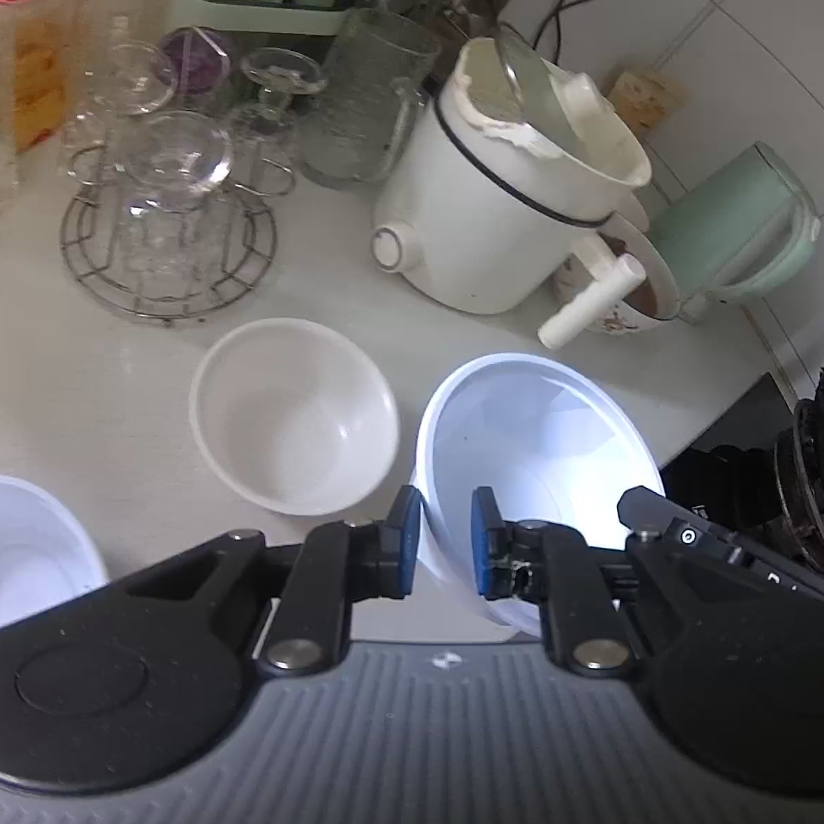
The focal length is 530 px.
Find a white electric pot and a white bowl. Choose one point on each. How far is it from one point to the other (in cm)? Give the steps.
White electric pot: pixel (482, 206), depth ≈ 35.7 cm
White bowl: pixel (293, 413), depth ≈ 33.2 cm
Difference in the image plane ≈ 19.1 cm
Depth difference = 35.7 - 33.2 = 2.5 cm
Straight-line distance = √(difference in the image plane² + depth difference²) = √(19.1² + 2.5²) = 19.3 cm
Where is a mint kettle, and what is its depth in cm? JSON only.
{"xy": [742, 234], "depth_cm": 56.3}
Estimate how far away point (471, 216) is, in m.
0.367
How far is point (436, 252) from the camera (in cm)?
40.1
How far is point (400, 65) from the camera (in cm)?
35.8
